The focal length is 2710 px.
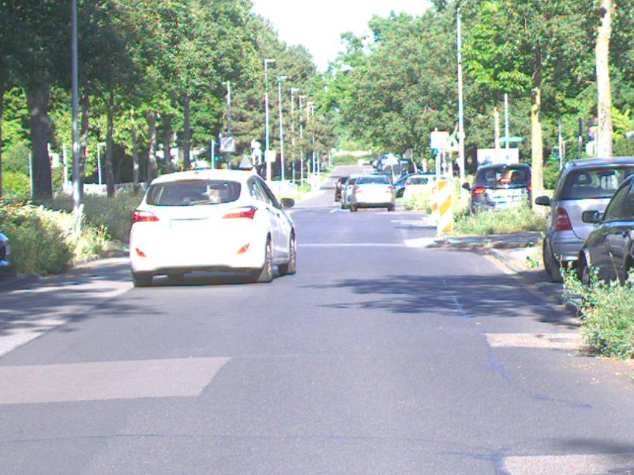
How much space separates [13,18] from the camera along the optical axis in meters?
58.8

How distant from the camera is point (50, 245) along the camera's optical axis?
40710 millimetres

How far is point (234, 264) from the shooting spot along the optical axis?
34.8 metres

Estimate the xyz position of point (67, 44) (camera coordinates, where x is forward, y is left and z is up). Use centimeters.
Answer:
(5725, 527, 405)

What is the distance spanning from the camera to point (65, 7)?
58.0 metres

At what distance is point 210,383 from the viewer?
18476 mm

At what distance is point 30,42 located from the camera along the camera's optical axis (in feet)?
187

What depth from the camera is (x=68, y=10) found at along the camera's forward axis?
190 ft

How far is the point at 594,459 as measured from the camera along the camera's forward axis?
44.2 feet

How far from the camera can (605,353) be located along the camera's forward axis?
21.7m

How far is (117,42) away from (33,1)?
2146 millimetres

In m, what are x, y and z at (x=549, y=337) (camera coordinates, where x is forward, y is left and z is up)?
(24.05, -2.07, -0.88)

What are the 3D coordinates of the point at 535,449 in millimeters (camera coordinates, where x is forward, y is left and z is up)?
(14024, -1135, -1093)
